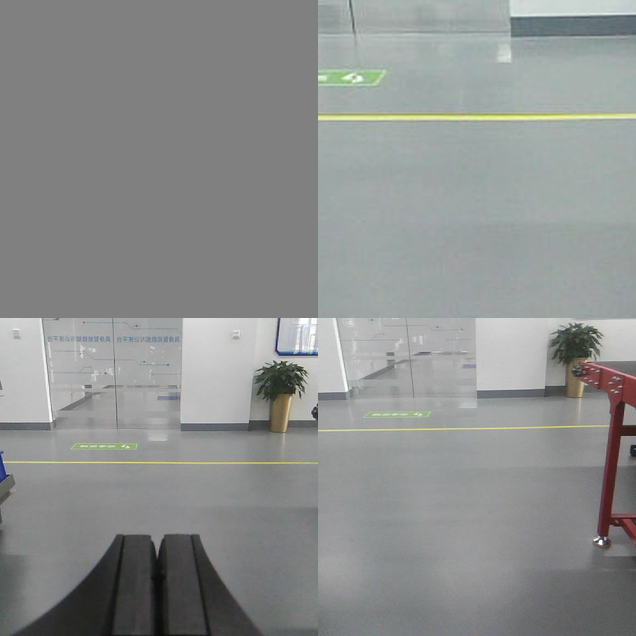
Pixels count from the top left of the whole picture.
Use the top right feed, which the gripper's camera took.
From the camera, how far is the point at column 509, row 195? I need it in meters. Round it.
2.4
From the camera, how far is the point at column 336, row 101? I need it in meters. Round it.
3.4
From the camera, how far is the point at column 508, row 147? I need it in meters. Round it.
2.8
